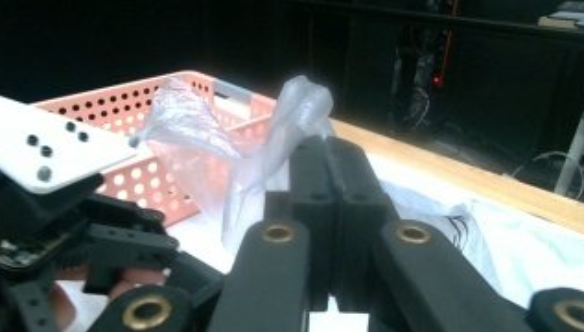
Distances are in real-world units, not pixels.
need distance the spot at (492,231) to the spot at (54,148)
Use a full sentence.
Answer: The estimated distance from the spot at (54,148) to the spot at (492,231) is 0.311 m.
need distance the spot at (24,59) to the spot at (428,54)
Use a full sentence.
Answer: The estimated distance from the spot at (428,54) to the spot at (24,59) is 1.680 m.
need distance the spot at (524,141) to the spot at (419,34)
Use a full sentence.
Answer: The estimated distance from the spot at (419,34) to the spot at (524,141) is 0.682 m.
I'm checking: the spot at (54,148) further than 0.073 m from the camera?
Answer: yep
